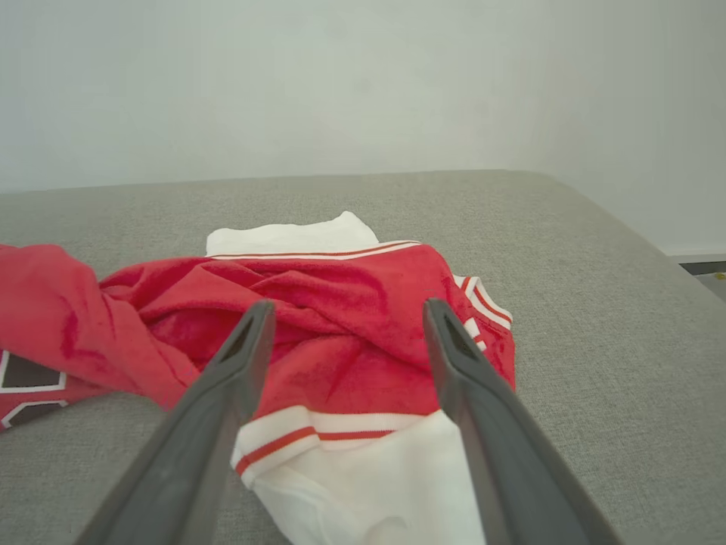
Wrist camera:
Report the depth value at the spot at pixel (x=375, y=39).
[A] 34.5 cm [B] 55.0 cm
[B]
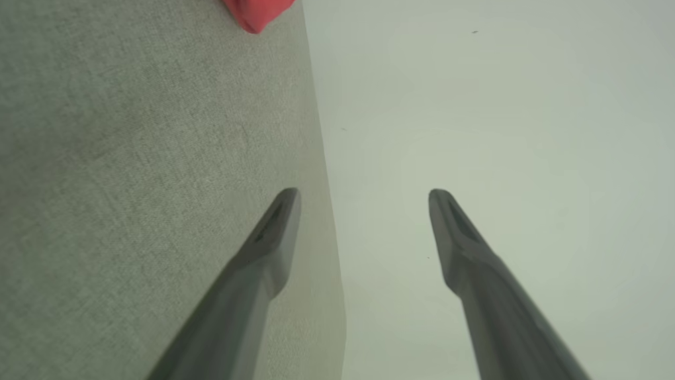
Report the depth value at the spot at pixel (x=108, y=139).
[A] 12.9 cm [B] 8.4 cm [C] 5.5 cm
[A]
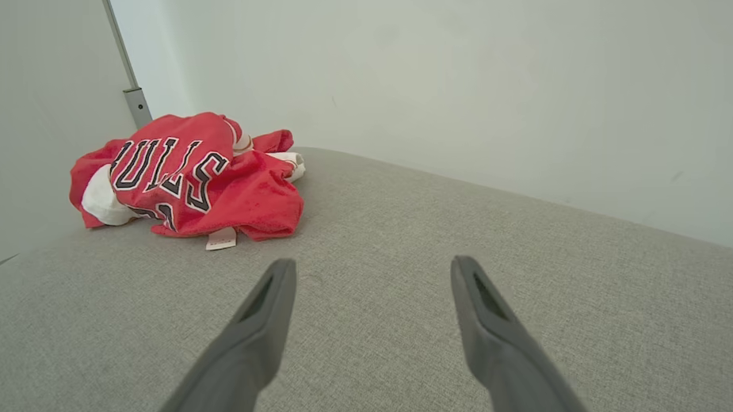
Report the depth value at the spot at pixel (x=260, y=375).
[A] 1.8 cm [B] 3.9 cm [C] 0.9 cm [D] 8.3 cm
[D]
